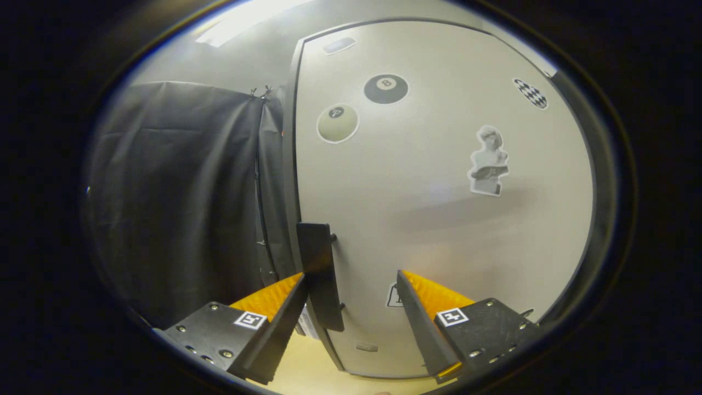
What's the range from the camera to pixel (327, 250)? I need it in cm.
Looks like 13.5 centimetres.

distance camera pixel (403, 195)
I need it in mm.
I'd say 156 millimetres.

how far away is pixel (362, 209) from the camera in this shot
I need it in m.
It's roughly 0.173 metres from the lens.

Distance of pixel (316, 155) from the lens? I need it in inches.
About 7.5 inches from the camera.

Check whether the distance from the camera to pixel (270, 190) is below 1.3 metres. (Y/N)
Y

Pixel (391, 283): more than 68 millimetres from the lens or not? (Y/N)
Y

